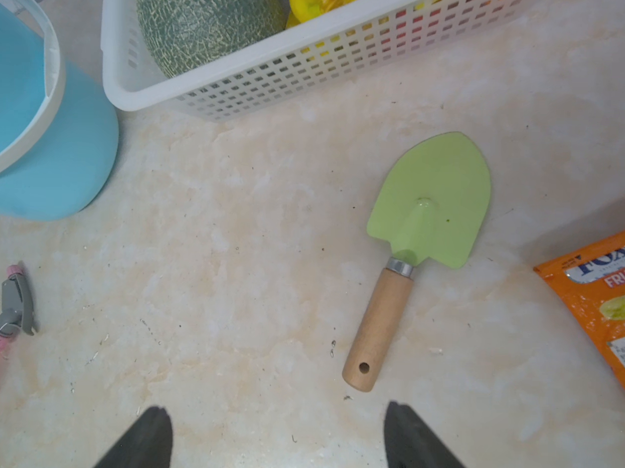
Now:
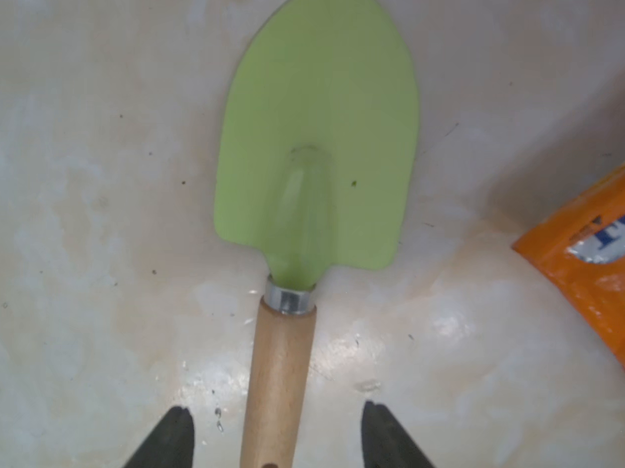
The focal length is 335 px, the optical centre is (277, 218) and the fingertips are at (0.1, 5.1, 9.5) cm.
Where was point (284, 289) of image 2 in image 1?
[399, 260]
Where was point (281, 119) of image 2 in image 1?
[416, 183]
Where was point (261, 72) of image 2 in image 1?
[410, 163]
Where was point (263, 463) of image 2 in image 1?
[361, 362]
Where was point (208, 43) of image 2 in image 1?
[385, 148]
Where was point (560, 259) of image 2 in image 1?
[559, 277]
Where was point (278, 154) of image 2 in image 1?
[410, 199]
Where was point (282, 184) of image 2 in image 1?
[409, 212]
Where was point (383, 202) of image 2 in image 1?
[463, 234]
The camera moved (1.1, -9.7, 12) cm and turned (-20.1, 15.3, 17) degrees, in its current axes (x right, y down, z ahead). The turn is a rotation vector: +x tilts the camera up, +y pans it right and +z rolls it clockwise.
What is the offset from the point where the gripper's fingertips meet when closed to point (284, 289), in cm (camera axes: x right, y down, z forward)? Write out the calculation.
Same point in image 1: (399, 260)
Lens distortion: small
Corrected for the turn = (399, 260) rotated by (20.1, -15.3, -17) degrees = (297, 119)
Shift in y = 119 - 289 = -170 px
Pixels from centre = 119 - 218 = -99 px
Depth = (focal length * move down - pixels from centre * move ahead) / shift = (335 * (-9.7) - (-99) * 12) / (-170) = (-3249.5 - (-1188)) / (-170) = -2061.5 / (-170) = 12.1 cm
Right of the camera ≈ 0.2 cm
Down from the camera ≈ 2.4 cm
From the fingertips = (right, down, depth) - fingertips = (0.2, 2.4, 12.1) - (0.1, 5.1, 9.5) = (0.1, -2.7, 2.6) cm
If I closed now, would that point be between the fingertips? no
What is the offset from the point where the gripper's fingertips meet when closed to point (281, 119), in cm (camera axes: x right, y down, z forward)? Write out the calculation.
Same point in image 1: (416, 183)
Lens distortion: small
Corrected for the turn = (416, 183) rotated by (20.1, -15.3, -17) degrees = (295, 33)
Shift in y = 33 - 119 = -86 px
Pixels from centre = 33 - 218 = -185 px
Depth = (focal length * move down - pixels from centre * move ahead) / shift = (335 * (-9.7) - (-185) * 12) / (-86) = (-3249.5 - (-2220)) / (-86) = -1029.5 / (-86) = 12.0 cm
Right of the camera ≈ 0.1 cm
Down from the camera ≈ -3.3 cm
From the fingertips = (right, down, depth) - fingertips = (0.1, -3.3, 12.0) - (0.1, 5.1, 9.5) = (0.0, -8.4, 2.5) cm
If I closed now, would that point be between the fingertips? no
